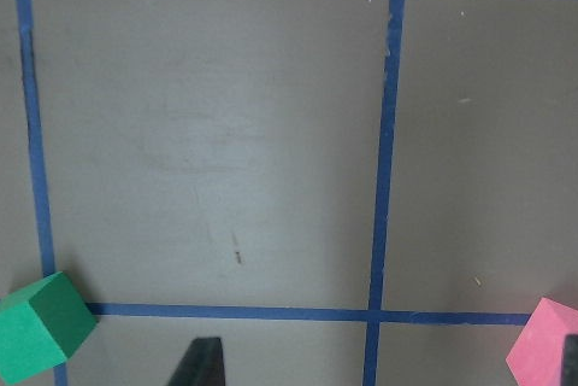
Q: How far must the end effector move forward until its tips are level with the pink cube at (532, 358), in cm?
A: 22.5
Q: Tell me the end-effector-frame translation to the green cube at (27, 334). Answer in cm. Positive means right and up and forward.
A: -22.8, -8.4, 19.1
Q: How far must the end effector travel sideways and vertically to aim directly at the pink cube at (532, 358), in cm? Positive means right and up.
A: 11.2, -11.4
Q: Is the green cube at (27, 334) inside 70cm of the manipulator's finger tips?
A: Yes
